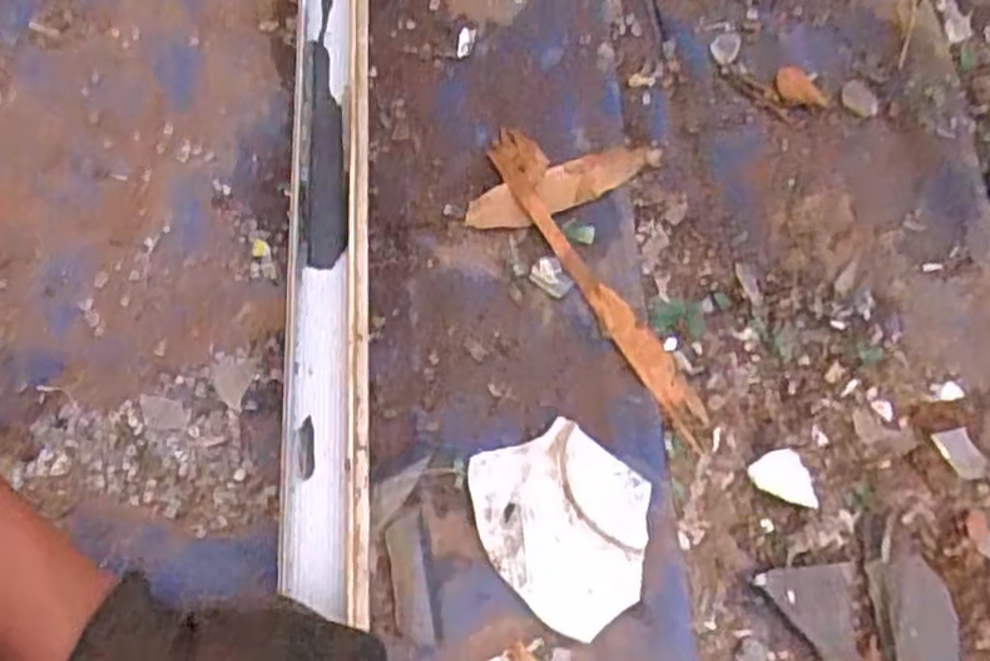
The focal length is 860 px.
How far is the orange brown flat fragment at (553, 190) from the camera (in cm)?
50.2
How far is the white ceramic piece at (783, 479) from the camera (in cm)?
44.4
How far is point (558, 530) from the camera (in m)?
0.412
